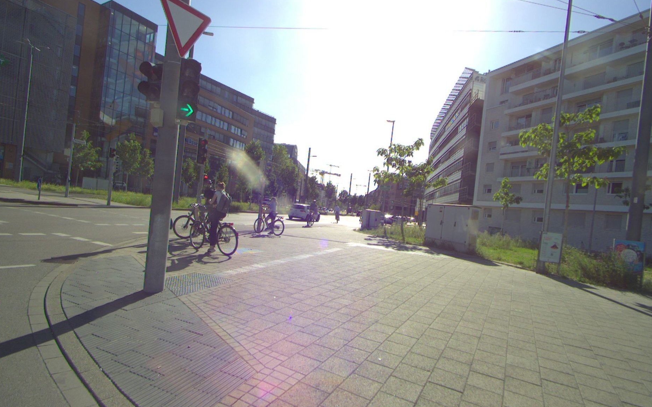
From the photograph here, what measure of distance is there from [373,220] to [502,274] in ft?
48.4

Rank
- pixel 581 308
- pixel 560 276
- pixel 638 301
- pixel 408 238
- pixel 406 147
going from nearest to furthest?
pixel 581 308 < pixel 638 301 < pixel 560 276 < pixel 408 238 < pixel 406 147

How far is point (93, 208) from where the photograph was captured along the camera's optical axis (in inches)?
680

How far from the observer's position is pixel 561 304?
21.5 ft

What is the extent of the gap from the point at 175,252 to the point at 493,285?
7324 mm

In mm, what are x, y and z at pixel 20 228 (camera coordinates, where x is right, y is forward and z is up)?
(-7886, 8876, -636)

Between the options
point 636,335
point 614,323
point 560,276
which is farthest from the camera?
point 560,276

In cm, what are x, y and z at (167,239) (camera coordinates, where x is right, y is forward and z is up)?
(-227, 493, -49)

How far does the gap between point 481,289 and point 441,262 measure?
356 cm

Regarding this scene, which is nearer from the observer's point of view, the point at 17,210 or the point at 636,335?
the point at 636,335

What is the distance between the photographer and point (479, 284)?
303 inches

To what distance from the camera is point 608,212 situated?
32989mm

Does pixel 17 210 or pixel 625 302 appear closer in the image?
pixel 625 302

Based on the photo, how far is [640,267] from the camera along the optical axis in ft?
30.8

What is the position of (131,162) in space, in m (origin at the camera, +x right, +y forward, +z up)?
(-22.34, 39.82, 4.46)

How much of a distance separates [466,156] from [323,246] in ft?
151

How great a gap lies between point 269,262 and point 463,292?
412 cm

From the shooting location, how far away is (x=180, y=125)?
485 centimetres

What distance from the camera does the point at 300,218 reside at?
29.8 metres

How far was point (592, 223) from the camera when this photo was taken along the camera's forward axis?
34171 millimetres

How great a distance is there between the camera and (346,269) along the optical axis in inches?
317

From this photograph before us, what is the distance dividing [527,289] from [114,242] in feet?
33.2

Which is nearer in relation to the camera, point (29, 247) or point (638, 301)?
point (29, 247)
